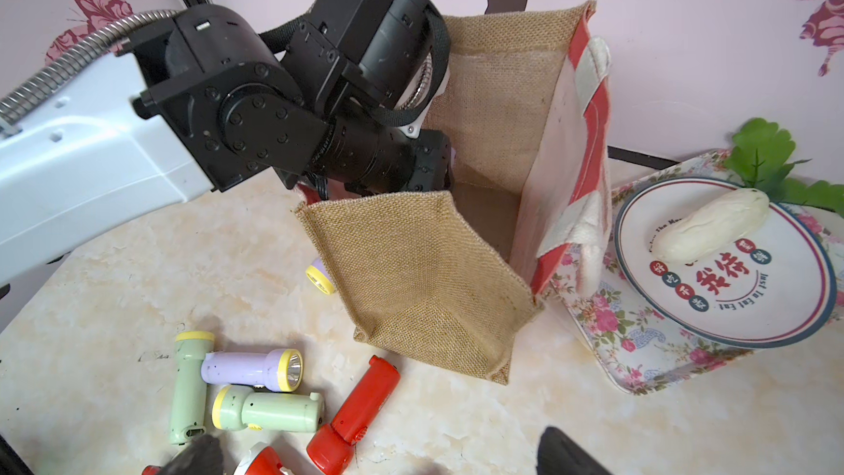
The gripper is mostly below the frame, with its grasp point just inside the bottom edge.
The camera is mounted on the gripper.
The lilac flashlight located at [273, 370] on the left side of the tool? yes
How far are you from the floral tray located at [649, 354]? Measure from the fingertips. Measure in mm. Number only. 398
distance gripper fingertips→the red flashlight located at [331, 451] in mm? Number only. 274
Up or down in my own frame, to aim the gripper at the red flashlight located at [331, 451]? down
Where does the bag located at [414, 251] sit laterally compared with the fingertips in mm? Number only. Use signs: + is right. +25
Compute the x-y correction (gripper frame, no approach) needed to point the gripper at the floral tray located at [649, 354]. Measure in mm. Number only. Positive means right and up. [+296, -152]
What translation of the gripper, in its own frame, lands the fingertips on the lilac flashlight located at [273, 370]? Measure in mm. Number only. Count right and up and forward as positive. [-124, -180, +222]
